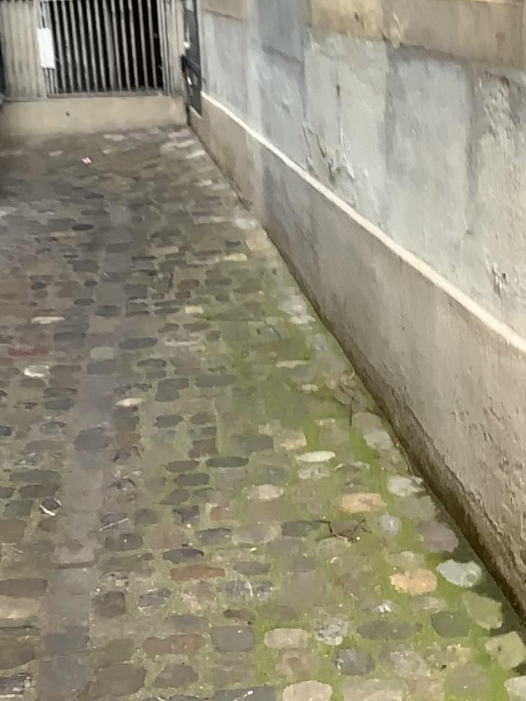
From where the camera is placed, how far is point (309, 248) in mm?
3604

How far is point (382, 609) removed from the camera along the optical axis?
88.1 inches

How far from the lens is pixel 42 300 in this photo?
12.5 ft

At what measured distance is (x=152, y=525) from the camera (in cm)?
254

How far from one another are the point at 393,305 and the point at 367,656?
954 millimetres

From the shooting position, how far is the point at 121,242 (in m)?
4.34

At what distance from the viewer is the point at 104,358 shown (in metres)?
3.37

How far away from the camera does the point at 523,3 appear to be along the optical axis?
184 centimetres

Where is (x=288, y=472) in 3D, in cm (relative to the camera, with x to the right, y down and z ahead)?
(6, 29, 272)

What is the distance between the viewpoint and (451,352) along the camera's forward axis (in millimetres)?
2417

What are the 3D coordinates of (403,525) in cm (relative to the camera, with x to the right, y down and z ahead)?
(31, 38, 251)

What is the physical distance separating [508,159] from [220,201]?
286cm

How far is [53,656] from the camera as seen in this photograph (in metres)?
2.16

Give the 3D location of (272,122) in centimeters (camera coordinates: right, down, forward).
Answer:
(4, -81, 394)
